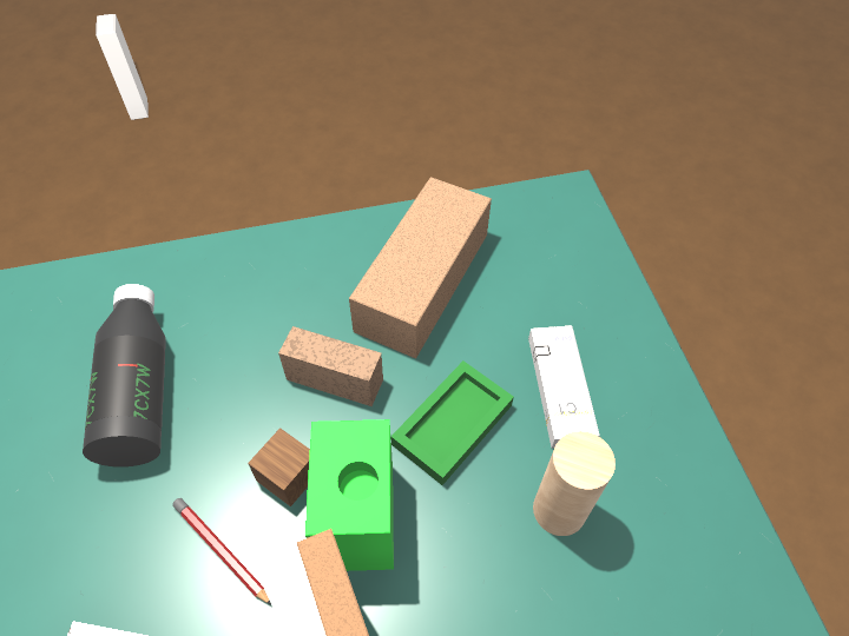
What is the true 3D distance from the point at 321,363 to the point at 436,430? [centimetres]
about 9.8 cm
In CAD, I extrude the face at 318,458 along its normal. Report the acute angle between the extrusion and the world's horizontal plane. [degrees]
about 90°
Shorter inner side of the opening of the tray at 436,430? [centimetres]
about 3.4 cm
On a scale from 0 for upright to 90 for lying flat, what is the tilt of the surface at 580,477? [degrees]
about 90°
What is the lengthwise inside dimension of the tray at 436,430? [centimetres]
about 6.9 cm
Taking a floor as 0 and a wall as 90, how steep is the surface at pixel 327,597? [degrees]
about 0°
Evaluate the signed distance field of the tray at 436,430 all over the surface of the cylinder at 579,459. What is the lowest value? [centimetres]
about 5.5 cm
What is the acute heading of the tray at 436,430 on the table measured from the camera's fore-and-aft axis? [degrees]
about 39°
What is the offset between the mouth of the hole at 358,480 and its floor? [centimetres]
about 1.4 cm
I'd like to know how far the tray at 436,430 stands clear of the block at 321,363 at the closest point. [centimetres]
about 3.2 cm
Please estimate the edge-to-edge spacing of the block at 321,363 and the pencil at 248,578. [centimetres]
about 11.5 cm
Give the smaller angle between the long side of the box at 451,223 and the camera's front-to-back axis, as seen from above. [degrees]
about 25°
